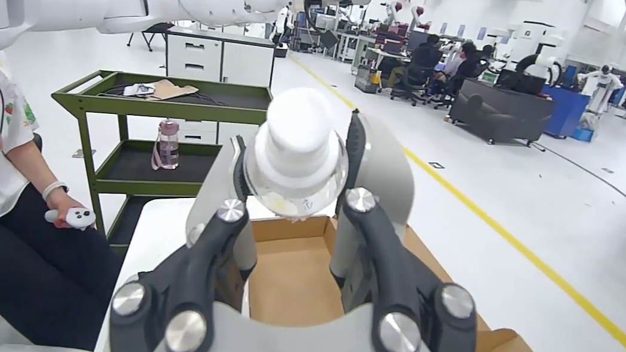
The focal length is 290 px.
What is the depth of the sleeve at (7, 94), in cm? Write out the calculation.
Real size ≈ 20.1 cm
Endpoints: (0, 67), (22, 144)
Size in pixels = √((22 - 0)² + (144 - 67)²) = 80 px
Distance from the camera = focal length × real size / size in pixels = 290 × 20.1 / 80 = 72.9 cm
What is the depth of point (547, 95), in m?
2.98
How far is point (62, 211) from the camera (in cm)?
71.1
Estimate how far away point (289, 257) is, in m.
0.65
